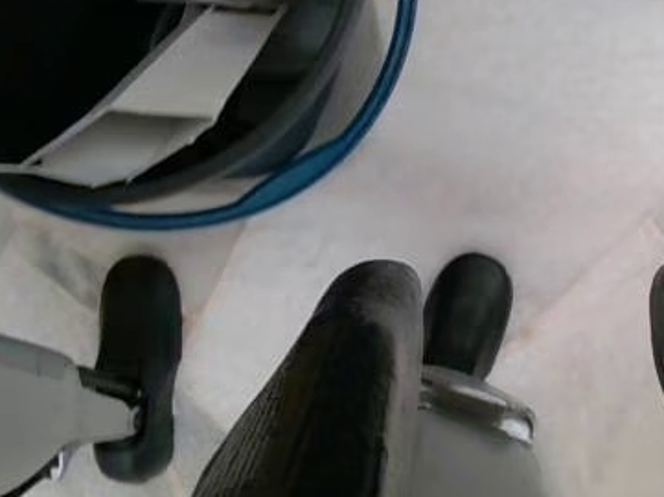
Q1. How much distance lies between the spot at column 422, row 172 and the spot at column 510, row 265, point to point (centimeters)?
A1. The Euclidean distance from the spot at column 422, row 172 to the spot at column 510, row 265 measures 11.3 cm.

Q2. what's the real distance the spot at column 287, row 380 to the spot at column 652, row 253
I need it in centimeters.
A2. Measured point to point, the spot at column 287, row 380 and the spot at column 652, row 253 are 61.8 cm apart.

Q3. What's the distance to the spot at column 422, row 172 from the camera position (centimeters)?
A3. The spot at column 422, row 172 lies at roughly 65.1 cm from the camera.

